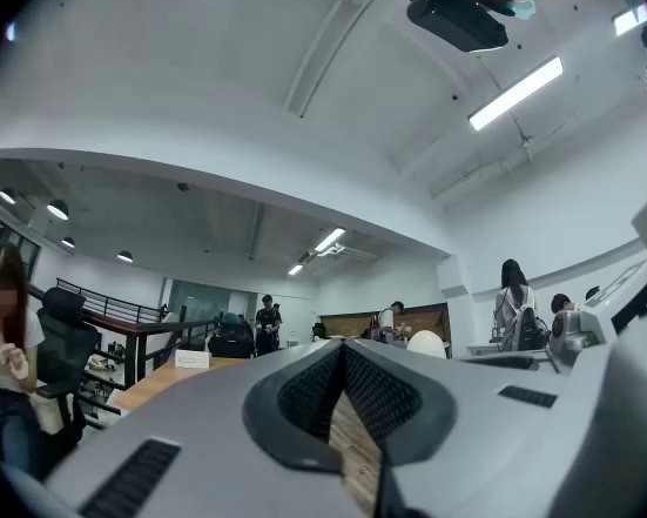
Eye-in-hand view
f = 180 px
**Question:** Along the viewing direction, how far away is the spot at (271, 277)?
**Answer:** 6.37 metres

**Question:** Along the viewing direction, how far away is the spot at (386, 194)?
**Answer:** 2.09 metres

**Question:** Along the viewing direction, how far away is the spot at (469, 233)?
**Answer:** 2.39 metres

